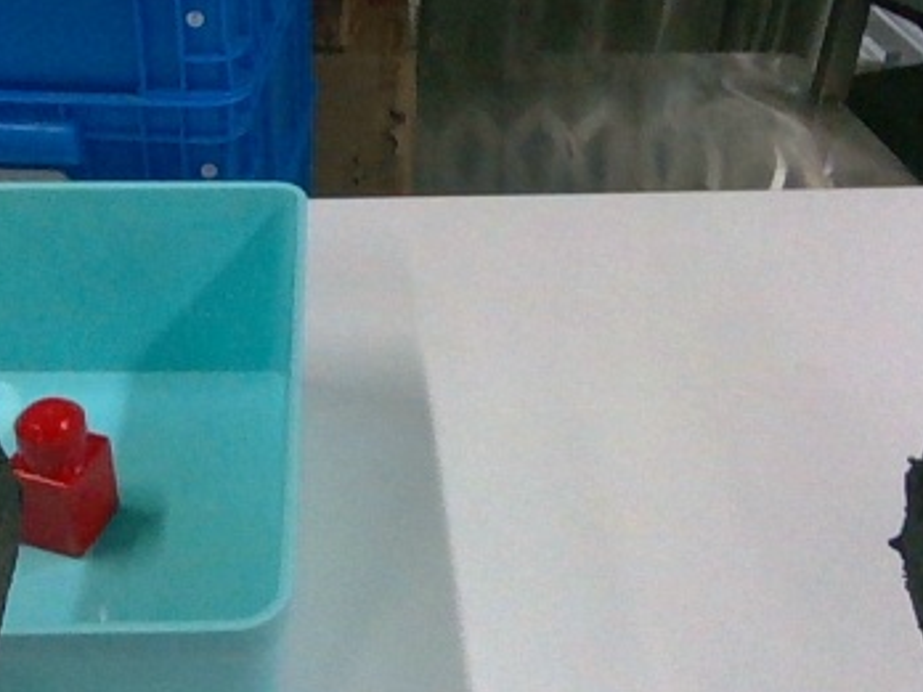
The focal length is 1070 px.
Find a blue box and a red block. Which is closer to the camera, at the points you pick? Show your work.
Blue box: at (258, 346), depth ~ 49.8 cm
Red block: at (59, 475), depth ~ 39.2 cm
Depths: 39.2 < 49.8
Answer: red block
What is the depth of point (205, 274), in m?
0.482
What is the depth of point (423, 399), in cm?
50.1
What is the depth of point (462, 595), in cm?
40.4
